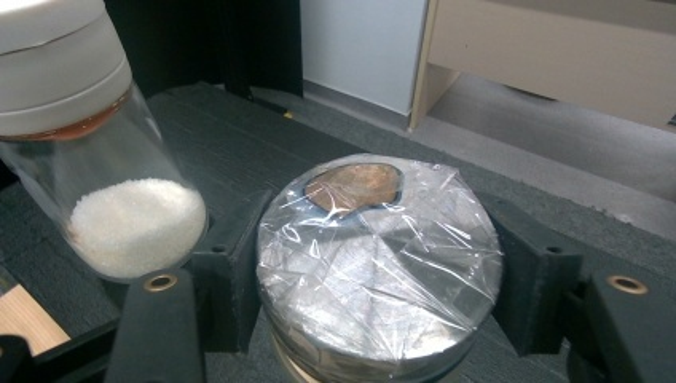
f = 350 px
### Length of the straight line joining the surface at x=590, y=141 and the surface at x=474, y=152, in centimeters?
~57.3 centimeters

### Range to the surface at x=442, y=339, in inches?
~2.6 inches

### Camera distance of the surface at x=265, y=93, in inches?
~75.4 inches

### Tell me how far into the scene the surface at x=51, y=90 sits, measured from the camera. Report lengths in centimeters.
~10.5 centimeters

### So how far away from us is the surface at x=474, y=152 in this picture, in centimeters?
~160.8 centimeters

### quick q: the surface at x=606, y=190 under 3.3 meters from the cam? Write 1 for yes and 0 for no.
1

